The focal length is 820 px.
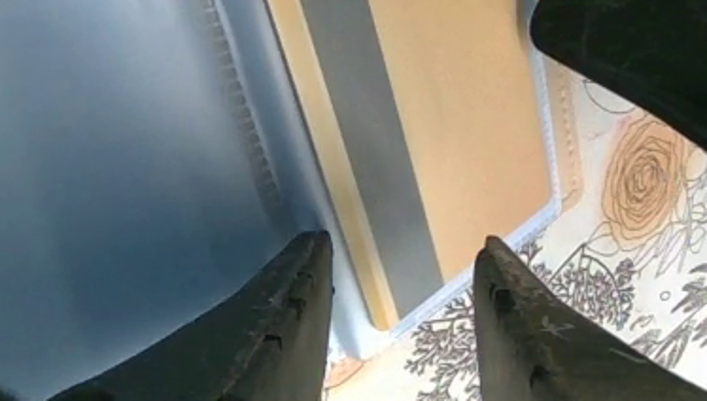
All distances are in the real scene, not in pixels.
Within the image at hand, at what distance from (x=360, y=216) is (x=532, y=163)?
0.159 ft

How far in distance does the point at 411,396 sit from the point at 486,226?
4.4cm

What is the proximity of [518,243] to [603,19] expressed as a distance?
0.205ft

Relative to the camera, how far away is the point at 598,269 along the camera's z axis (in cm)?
22.2

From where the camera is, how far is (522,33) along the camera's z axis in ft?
0.559

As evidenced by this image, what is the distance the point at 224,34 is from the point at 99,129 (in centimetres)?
2.5

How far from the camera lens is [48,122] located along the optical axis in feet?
0.404

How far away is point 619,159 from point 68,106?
144mm

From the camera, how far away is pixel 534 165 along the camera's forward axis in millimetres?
185

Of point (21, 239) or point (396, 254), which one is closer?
point (21, 239)

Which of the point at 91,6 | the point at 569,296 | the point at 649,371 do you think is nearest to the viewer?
the point at 649,371

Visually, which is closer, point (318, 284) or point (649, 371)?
point (649, 371)

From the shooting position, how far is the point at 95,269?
134 mm

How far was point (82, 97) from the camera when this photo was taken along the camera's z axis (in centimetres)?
12.5

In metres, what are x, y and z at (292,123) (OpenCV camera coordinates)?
(-0.011, -0.014, 0.144)

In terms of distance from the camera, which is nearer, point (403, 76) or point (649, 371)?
point (649, 371)

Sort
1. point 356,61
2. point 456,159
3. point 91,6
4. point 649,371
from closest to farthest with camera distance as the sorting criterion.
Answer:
point 649,371
point 91,6
point 356,61
point 456,159

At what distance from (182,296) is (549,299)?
2.59 inches

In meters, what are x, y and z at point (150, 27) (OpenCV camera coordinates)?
(-0.031, -0.027, 0.127)

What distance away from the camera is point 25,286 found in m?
0.129

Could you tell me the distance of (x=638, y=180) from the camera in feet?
0.725

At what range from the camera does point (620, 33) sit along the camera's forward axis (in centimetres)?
14.8

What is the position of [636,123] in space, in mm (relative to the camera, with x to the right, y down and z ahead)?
(76, -21, 212)
